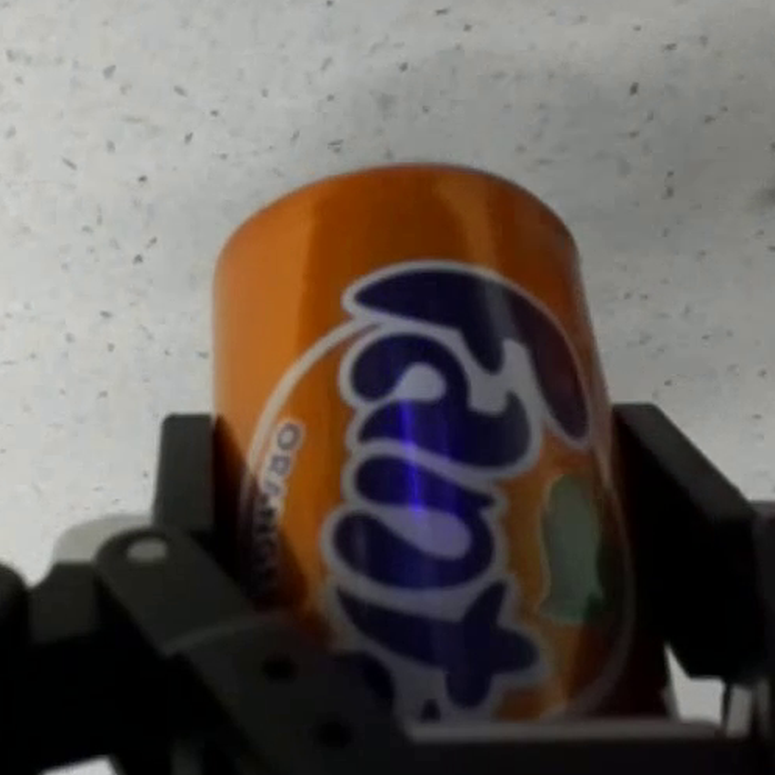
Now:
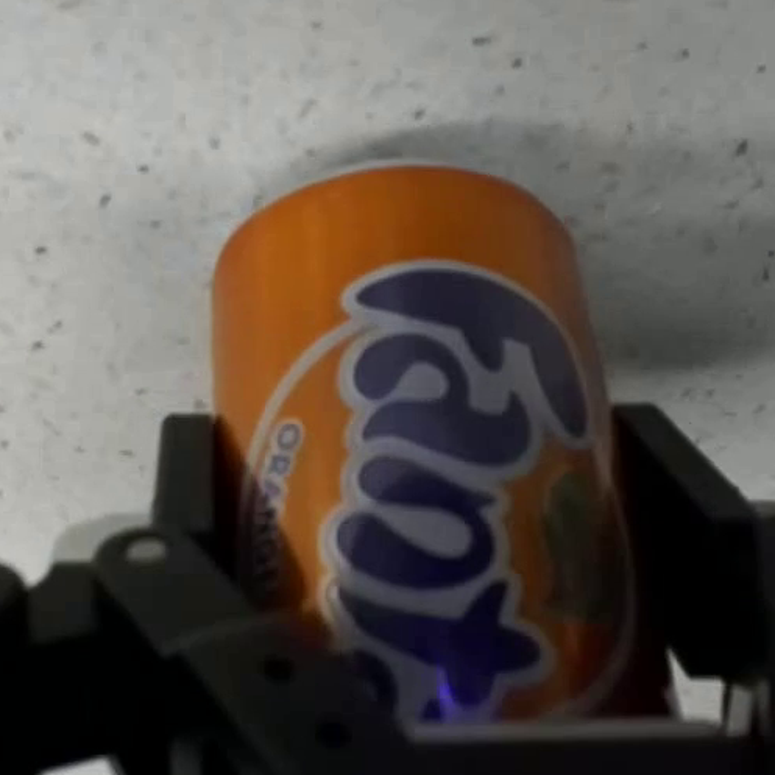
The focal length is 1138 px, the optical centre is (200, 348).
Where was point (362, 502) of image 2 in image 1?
moved
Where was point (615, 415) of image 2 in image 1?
on the gripper
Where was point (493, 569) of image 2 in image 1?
moved
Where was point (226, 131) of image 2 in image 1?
[271, 83]
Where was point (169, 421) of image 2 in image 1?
on the gripper
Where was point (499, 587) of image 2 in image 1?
moved
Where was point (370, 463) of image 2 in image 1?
moved
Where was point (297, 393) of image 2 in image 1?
moved
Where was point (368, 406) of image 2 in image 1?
moved
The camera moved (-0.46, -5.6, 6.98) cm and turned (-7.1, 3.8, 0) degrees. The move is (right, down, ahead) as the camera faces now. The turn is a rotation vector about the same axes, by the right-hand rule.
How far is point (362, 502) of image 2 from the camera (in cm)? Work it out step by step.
In image 1: it moved, so can't triangulate
Estimated depth ≈ 13.3 cm
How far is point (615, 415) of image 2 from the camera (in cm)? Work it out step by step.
In image 1: it moves with the camera, so can't triangulate
Estimated depth ≈ 15.8 cm
